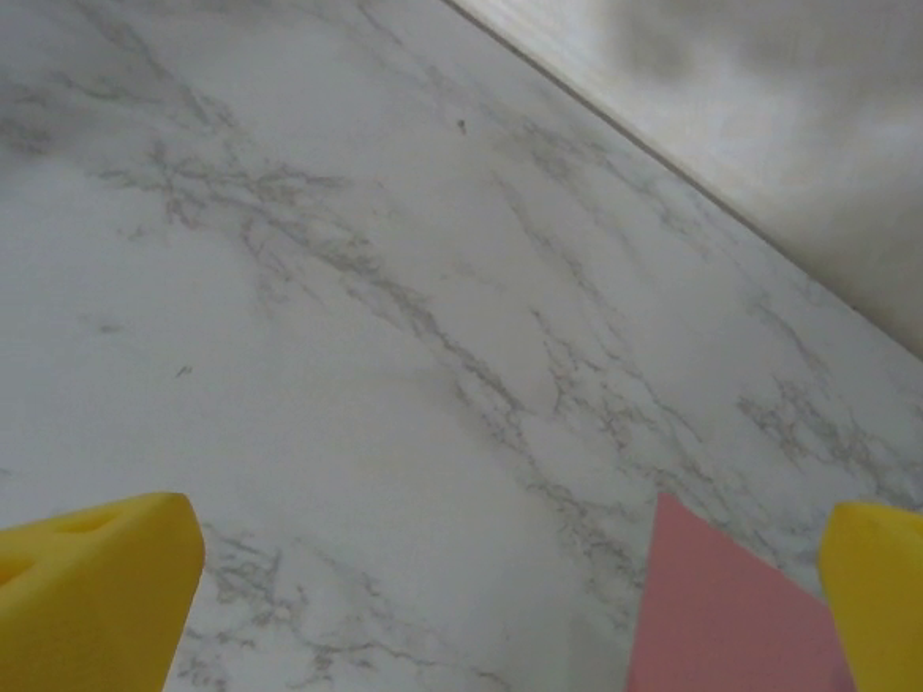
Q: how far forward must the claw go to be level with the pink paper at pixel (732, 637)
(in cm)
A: 11.9 cm
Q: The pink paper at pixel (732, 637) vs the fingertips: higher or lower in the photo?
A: lower
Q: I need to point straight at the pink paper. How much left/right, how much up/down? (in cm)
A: right: 10.6 cm, then down: 19.7 cm
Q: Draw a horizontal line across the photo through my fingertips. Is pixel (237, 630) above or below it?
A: below
